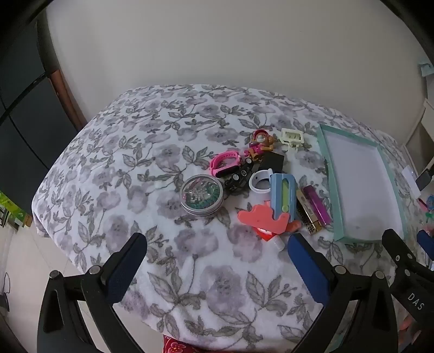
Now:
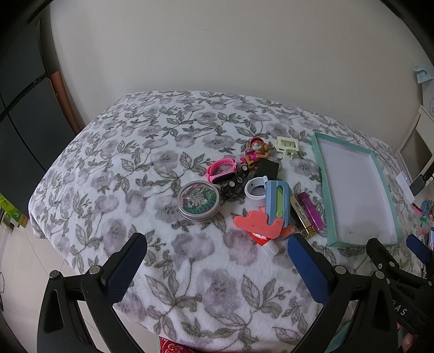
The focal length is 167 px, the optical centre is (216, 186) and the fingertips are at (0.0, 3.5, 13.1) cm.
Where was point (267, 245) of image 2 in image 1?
[272, 240]
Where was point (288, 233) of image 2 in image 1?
[294, 229]
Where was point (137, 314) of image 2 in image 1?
[140, 312]
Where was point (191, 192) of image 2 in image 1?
[194, 186]
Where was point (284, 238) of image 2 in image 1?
[290, 233]
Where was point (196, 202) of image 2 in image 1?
[199, 197]
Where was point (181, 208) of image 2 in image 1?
[183, 203]
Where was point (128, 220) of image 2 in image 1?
[130, 217]
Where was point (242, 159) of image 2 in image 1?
[246, 151]
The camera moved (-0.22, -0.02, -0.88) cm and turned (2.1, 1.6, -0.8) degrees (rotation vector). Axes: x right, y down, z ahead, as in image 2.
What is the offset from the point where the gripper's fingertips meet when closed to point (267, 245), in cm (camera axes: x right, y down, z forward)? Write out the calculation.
In image 1: (272, 240)
Lens distortion: small
Without the rotation = (272, 240) rotated by (-2.1, -1.6, 0.8) degrees = (267, 247)
Disparity in y = 247 - 245 = 2 px, too small to triangulate
Estimated depth ~ 23.2 cm
Right of the camera ~ 7.7 cm
Down from the camera ~ 8.8 cm
From the fingertips = (right, down, depth) - fingertips = (7.7, 8.8, 23.2) - (0.0, 3.5, 13.1) = (7.7, 5.3, 10.1) cm
Between the fingers? no
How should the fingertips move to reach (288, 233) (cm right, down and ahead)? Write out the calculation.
In image 1: (294, 229)
Lens distortion: too large to triangulate
Estimated depth ~ 23.5 cm
Right of the camera ~ 11.2 cm
Down from the camera ~ 7.3 cm
From the fingertips = (right, down, depth) - fingertips = (11.2, 7.3, 23.5) - (0.0, 3.5, 13.1) = (11.2, 3.8, 10.4) cm
Between the fingers? no
